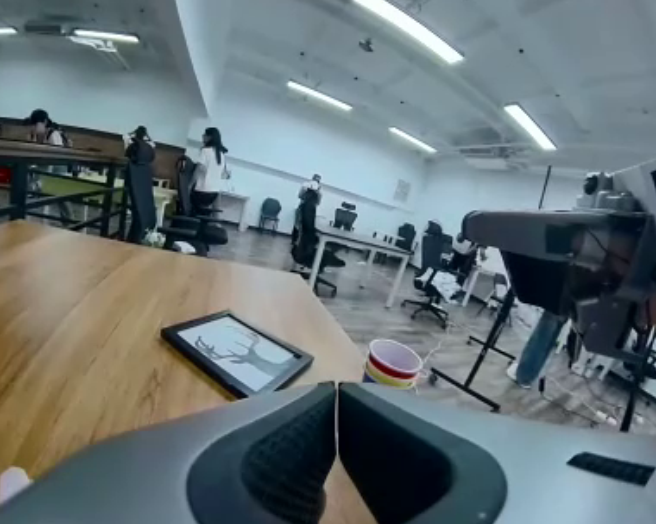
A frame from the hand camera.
From this vantage point, how far off is pixel (294, 200) (meters)? 5.78
please estimate depth for pixel (254, 192)
(Unit: meters) 5.50
Depth order question: does pixel (149, 95) come after pixel (366, 49) going away from the camera? (yes/no) yes
